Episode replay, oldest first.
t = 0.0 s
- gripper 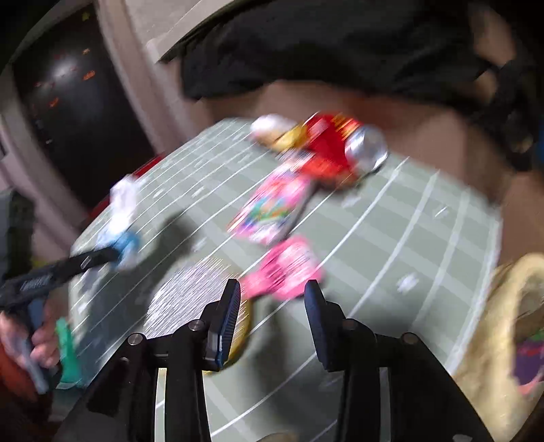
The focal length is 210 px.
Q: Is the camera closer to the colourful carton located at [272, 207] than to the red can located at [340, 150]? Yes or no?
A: Yes.
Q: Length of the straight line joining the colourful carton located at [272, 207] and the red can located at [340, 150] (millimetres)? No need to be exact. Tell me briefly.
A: Roughly 116 millimetres in a straight line.
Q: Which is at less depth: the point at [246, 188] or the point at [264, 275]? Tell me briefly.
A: The point at [264, 275].
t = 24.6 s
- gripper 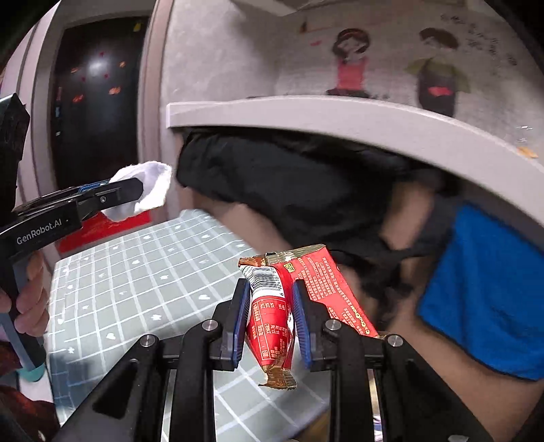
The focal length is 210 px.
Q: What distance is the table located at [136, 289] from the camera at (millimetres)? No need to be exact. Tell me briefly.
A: Depth: 348 millimetres.
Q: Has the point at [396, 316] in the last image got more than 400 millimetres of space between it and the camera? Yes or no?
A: No.
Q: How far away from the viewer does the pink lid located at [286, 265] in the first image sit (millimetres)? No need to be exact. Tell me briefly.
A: Somewhere near 163 millimetres.
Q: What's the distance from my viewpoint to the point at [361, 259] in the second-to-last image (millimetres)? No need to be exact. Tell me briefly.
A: I'd say 168 millimetres.
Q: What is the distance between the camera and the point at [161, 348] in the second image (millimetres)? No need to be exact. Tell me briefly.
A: Somewhere near 65 millimetres.
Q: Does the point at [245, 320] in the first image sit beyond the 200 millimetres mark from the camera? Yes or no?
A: No.
